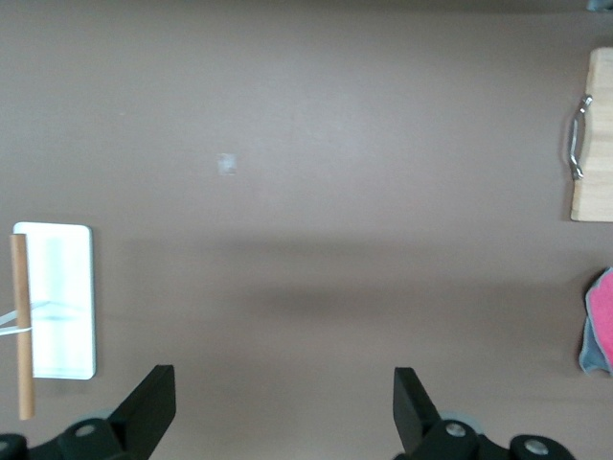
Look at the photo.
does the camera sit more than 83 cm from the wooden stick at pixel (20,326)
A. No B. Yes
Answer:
A
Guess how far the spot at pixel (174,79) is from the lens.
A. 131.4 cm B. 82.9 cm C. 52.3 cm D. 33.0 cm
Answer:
C
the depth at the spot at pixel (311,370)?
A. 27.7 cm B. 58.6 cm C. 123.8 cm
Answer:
B
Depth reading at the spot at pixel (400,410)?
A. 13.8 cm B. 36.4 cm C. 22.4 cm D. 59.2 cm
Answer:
A
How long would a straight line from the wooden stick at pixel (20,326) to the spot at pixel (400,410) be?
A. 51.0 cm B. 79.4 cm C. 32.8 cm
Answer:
A
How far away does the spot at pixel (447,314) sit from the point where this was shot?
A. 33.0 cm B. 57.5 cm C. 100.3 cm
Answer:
B
